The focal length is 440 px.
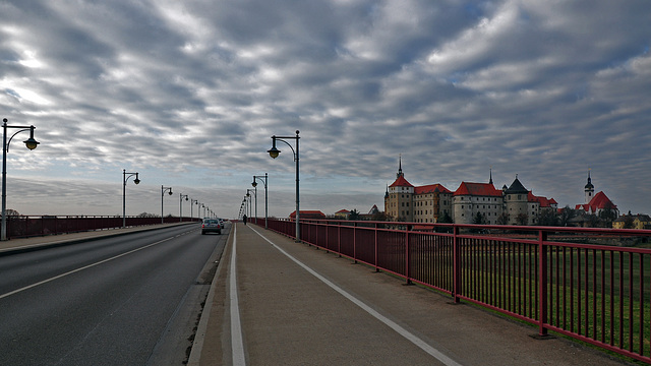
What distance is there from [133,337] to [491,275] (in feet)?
16.6

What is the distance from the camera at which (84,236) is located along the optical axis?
27719 millimetres

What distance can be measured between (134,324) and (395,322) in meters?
3.68

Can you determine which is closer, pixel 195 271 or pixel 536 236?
pixel 536 236

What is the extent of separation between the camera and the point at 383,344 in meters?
5.07

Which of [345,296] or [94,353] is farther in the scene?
[345,296]

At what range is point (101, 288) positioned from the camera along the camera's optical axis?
930 cm

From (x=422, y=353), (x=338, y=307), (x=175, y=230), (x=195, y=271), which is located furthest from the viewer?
(x=175, y=230)

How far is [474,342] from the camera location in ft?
16.8

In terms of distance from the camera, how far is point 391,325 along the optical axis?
5.84 meters

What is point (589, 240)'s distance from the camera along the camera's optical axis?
5434mm

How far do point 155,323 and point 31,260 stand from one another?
37.3ft

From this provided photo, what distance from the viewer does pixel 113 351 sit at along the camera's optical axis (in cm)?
510

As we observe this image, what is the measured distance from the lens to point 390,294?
7984mm

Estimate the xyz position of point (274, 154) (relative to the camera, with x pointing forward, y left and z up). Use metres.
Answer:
(24.58, 2.86, 1.61)

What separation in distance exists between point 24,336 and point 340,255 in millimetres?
10001

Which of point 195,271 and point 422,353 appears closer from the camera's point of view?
point 422,353

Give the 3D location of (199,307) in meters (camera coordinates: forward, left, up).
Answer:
(7.42, 2.11, -2.09)

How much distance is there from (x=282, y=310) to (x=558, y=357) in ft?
12.4

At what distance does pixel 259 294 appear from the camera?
815 centimetres

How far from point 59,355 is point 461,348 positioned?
4487 mm

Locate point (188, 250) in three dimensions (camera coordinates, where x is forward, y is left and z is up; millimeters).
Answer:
(19422, 6016, -2974)

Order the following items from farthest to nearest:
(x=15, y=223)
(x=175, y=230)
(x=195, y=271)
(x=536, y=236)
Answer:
(x=175, y=230) → (x=15, y=223) → (x=195, y=271) → (x=536, y=236)
